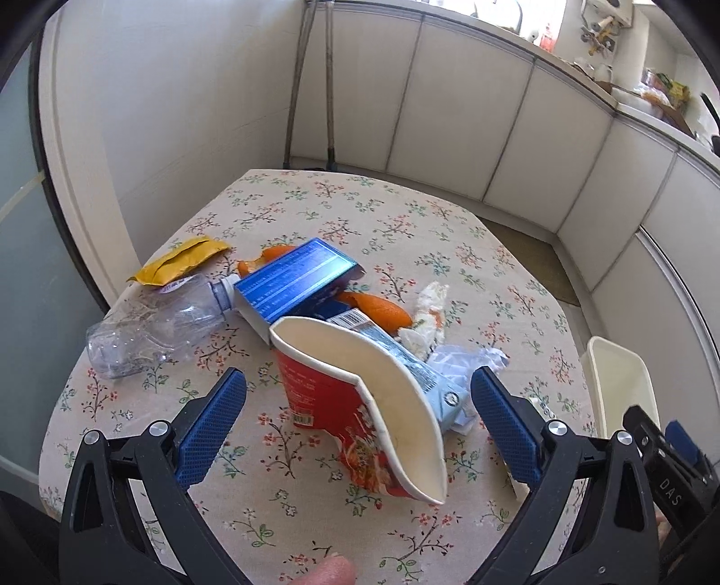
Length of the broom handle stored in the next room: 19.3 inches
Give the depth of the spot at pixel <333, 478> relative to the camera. approximately 18.1 centimeters
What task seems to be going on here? Picking up rubbish from a table.
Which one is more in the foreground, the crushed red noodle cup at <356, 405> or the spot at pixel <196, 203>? the crushed red noodle cup at <356, 405>
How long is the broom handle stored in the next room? The broom handle stored in the next room is 19.3 inches long.
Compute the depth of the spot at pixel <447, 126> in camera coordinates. approximately 81.2 centimeters
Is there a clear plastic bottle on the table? Yes, a clear plastic bottle is lying on the table.
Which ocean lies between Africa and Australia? The Indian Ocean lies between Africa and Australia.
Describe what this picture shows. A two-fingered gripper with blue pads is over a table with a floral cloth, where a red paper cup, a plastic bottle, boxes, wrappers and orange peel-like pieces are lying in a kitchen.
